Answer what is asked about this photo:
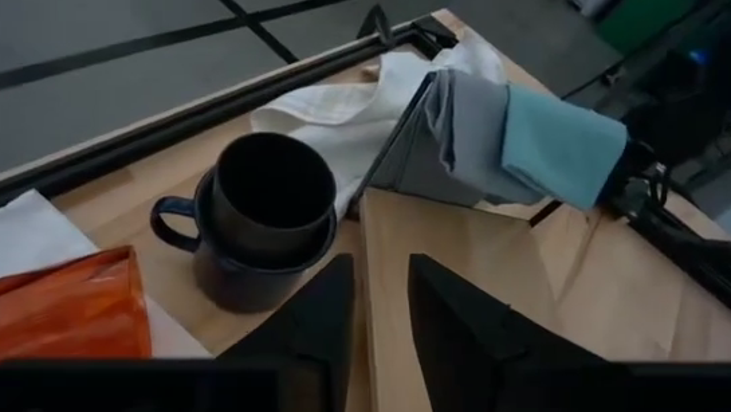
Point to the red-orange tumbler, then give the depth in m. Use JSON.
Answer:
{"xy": [36, 313], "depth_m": 0.226}

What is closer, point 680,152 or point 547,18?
point 680,152

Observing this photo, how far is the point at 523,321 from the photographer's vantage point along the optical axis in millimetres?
72

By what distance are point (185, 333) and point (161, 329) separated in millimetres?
17

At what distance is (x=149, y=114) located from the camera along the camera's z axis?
1.606 metres

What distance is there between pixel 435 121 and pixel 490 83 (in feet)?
0.183

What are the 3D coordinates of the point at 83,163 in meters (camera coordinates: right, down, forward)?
(-0.242, -0.037, 0.359)

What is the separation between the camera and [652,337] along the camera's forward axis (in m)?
0.526

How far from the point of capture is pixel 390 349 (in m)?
0.340

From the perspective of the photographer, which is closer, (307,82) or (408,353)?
(408,353)

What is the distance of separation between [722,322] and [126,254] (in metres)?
0.722

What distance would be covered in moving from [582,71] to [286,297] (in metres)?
3.793

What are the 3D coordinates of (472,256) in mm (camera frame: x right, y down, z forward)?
(105, 50, 430)

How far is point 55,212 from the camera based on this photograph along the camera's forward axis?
0.326m

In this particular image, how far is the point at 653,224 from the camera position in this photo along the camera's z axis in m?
0.642

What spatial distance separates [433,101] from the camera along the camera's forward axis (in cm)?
32.3

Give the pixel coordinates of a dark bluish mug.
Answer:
(266, 219)

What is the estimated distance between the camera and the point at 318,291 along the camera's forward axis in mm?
80
